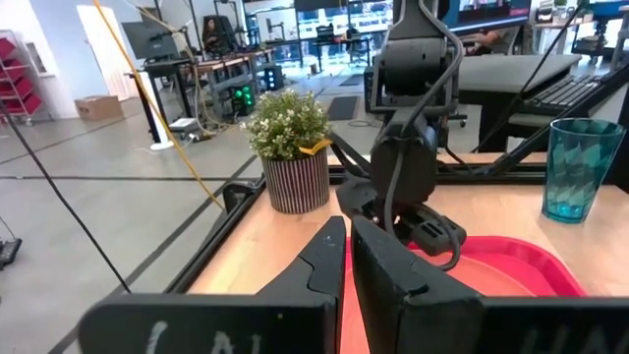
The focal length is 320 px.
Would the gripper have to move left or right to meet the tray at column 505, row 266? right
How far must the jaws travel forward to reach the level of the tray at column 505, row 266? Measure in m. 0.290
